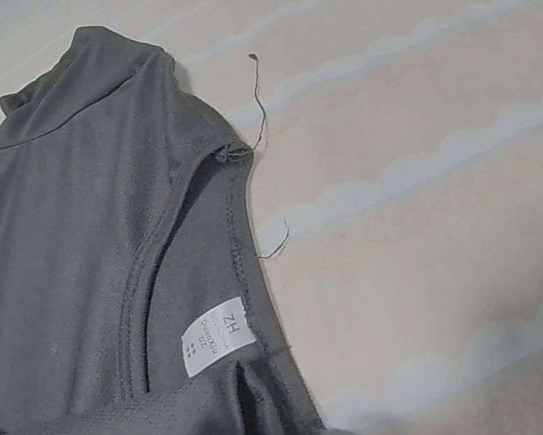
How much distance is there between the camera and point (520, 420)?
0.094 meters

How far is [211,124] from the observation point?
0.607 feet

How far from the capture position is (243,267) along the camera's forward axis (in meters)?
0.147

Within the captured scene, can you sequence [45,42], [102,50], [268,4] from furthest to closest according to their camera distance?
[45,42] > [102,50] > [268,4]

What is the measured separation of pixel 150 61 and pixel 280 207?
15.7cm

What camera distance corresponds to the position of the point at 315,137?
6.87 inches

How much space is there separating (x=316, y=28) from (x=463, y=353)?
0.648ft

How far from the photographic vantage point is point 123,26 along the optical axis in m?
0.320

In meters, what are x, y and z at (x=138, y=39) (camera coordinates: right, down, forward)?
(-0.113, -0.159, 0.291)

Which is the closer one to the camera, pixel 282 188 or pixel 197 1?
pixel 282 188

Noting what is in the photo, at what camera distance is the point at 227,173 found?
0.572ft

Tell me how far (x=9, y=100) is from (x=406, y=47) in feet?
1.097

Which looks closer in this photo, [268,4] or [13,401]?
[13,401]

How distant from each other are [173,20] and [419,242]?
0.270 m

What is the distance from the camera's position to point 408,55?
0.184m

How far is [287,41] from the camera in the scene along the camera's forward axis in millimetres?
219

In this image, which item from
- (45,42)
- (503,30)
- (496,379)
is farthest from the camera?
(45,42)

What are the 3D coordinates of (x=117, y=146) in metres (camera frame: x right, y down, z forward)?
(-0.093, -0.045, 0.211)

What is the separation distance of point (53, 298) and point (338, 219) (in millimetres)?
150

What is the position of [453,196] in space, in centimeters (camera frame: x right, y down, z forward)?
(7.2, -0.9, 13.9)

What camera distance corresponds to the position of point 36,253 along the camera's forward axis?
190 mm

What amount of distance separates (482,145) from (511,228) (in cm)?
4.0
